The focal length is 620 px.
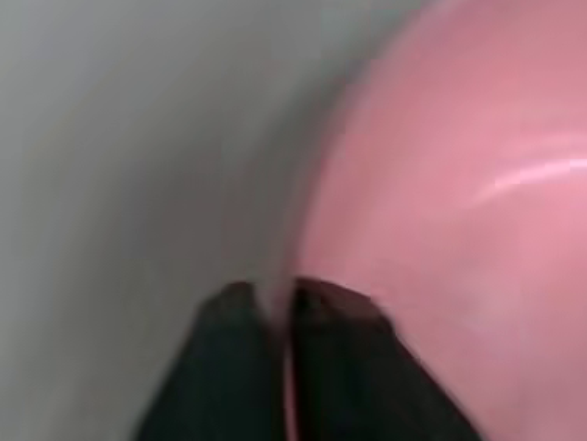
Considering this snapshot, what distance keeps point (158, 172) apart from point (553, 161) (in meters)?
0.090

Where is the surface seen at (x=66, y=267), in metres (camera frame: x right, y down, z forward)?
(-0.054, 0.011, 0.140)

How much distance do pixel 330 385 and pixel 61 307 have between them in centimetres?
8.8

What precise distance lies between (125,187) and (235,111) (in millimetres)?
36

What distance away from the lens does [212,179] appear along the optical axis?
156mm

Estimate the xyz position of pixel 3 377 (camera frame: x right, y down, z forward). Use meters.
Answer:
(-0.064, 0.035, 0.127)

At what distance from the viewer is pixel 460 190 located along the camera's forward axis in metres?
0.129

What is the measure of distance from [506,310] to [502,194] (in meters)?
0.024

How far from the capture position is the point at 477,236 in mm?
131

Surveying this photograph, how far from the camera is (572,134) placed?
0.445 feet

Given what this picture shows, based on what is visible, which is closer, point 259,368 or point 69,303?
point 259,368

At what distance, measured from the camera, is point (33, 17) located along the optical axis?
158mm

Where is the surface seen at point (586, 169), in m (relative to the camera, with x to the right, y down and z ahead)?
(0.062, -0.011, 0.139)

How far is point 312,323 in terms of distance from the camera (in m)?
0.077

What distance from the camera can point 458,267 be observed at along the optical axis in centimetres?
12.9

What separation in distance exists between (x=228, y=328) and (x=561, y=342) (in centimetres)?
8.9

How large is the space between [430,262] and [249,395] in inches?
2.75

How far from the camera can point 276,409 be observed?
71mm

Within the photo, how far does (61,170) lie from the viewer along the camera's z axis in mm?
148
